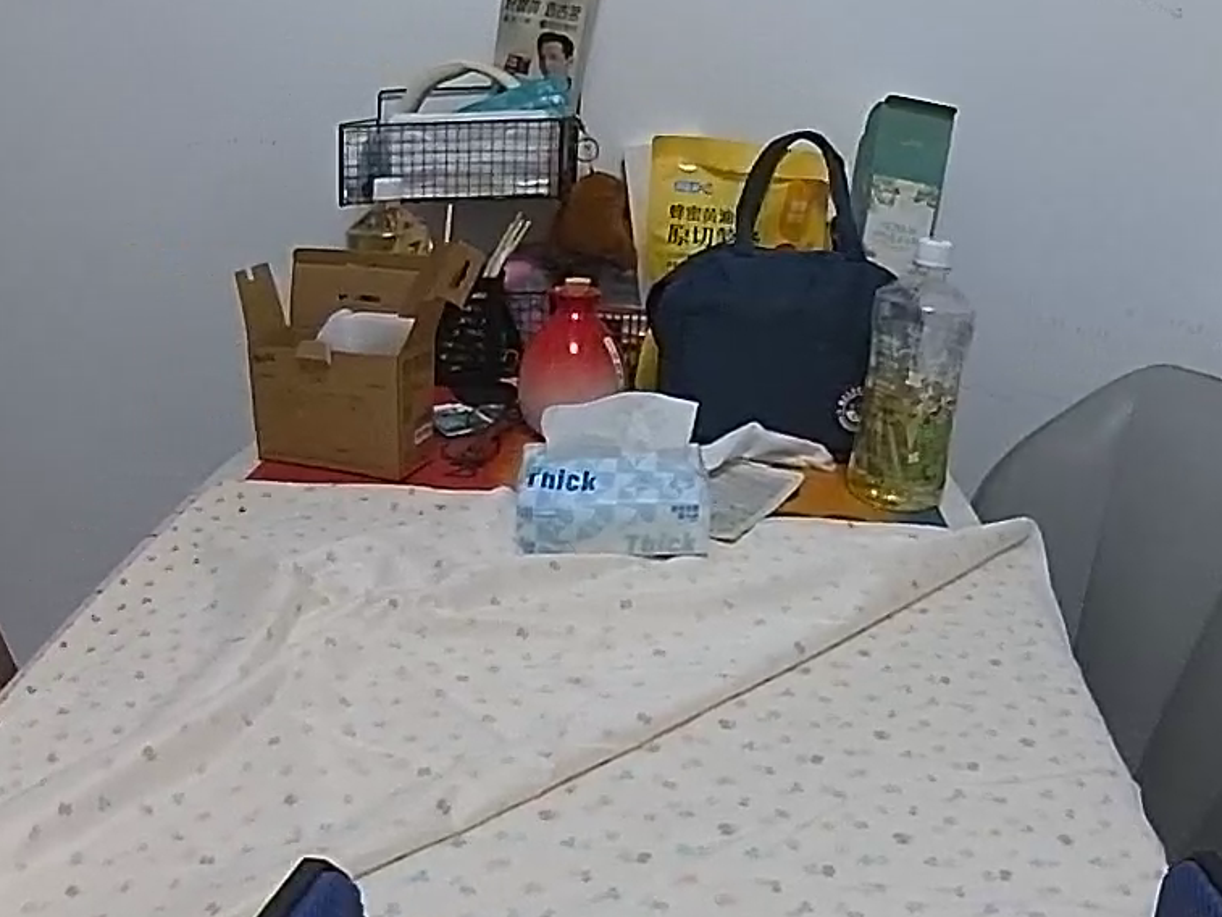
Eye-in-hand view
What's the actual width across the tissue box at (643, 504) (millimetres)? Number only.
Answer:
72
What length does the tissue box at (643, 504) have (millimetres)? Number only.
Answer:
134
What's the range from the camera to the cardboard box at (330, 409) (millimetres)? Number only.
Answer:
779
